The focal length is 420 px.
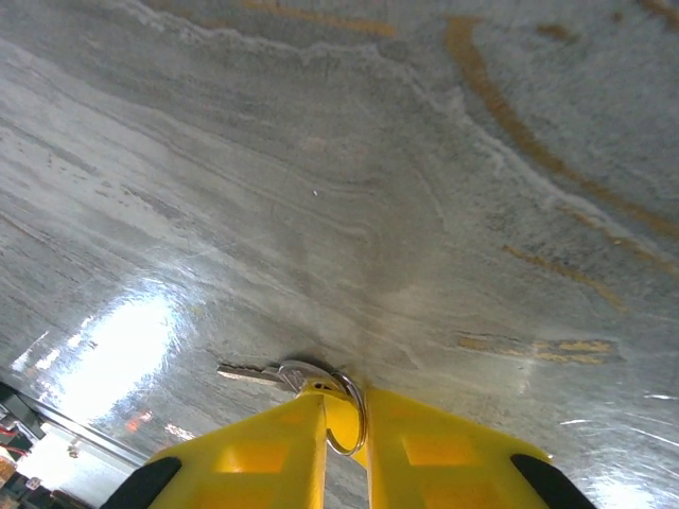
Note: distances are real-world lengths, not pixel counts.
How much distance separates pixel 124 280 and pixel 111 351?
56 millimetres

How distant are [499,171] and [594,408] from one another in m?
0.048

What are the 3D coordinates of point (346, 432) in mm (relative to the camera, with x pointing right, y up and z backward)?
(1, -44, -103)

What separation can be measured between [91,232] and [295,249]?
59 millimetres

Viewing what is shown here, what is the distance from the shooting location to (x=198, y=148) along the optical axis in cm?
6.9

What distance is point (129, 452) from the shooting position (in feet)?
0.844

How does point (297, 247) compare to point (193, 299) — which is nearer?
point (297, 247)

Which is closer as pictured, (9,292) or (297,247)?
(297,247)

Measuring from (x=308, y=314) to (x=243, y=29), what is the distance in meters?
0.053

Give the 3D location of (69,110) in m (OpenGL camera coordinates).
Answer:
(-0.050, 0.027, -0.076)

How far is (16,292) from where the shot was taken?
15.1cm

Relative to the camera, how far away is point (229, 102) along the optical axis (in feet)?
0.198

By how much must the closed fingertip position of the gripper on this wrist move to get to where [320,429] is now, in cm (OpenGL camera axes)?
(-0.5, -0.1, 0.8)

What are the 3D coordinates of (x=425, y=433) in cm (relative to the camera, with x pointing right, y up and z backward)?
(1.5, -3.1, -7.2)

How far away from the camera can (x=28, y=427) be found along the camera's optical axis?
0.312 metres

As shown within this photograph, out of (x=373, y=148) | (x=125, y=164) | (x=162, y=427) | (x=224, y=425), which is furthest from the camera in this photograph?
(x=162, y=427)

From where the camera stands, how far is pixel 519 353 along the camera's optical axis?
0.226 ft

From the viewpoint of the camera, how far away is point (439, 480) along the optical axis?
0.193 feet

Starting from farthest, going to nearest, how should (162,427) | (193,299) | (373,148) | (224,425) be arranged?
(162,427)
(224,425)
(193,299)
(373,148)

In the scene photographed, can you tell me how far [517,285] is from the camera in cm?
6.1

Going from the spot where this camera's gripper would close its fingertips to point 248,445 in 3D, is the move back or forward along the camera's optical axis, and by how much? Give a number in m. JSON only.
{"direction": "back", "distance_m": 0.021}

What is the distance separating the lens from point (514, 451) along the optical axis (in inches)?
2.54

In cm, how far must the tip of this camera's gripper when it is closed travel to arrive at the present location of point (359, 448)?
1.7

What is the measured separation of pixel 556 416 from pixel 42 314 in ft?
0.562

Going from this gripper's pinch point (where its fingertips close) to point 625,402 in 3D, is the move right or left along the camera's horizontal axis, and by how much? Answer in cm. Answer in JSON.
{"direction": "right", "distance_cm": 4.5}

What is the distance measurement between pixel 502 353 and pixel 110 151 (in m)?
0.081

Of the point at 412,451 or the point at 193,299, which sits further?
the point at 193,299
